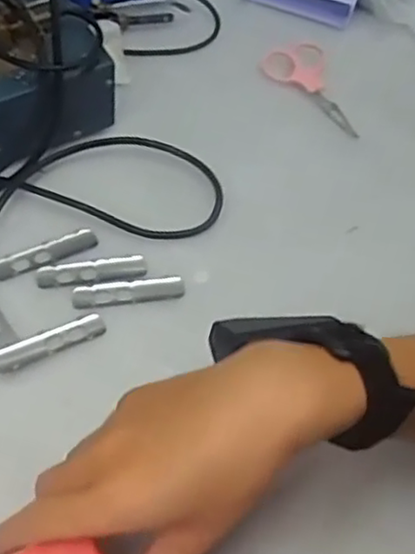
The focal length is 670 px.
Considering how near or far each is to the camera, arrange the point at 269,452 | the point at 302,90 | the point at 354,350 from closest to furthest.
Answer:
1. the point at 269,452
2. the point at 354,350
3. the point at 302,90

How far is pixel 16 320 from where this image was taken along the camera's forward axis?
1.453 ft

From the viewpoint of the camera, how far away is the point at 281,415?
0.292m

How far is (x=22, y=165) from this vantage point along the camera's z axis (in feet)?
1.686

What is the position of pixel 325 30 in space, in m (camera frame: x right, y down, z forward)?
(0.108, -0.228, 0.646)

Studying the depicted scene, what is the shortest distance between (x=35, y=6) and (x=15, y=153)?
0.107 metres

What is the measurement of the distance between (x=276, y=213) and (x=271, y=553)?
0.251m

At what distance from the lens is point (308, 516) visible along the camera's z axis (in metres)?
0.388

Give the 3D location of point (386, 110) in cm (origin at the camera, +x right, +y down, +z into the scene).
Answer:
(14.7, -13.8, 58.3)

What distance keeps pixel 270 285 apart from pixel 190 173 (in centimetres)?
11.0

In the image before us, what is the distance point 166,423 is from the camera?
0.969 feet

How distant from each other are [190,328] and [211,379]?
0.147 m

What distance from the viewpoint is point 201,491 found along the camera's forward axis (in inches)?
11.47

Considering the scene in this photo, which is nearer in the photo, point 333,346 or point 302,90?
point 333,346

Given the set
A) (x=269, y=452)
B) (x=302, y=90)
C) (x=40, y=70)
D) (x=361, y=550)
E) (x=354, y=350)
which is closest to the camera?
(x=269, y=452)

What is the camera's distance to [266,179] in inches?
21.05

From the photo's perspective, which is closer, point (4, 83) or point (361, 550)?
point (361, 550)

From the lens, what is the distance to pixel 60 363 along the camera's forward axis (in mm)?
426

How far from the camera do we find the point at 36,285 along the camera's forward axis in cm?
45.8

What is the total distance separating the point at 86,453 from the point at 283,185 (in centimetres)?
29.7

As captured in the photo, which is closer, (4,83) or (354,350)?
(354,350)

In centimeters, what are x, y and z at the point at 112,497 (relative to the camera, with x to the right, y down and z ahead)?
(-4.2, 9.8, 29.2)

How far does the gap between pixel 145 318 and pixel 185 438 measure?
0.577 ft
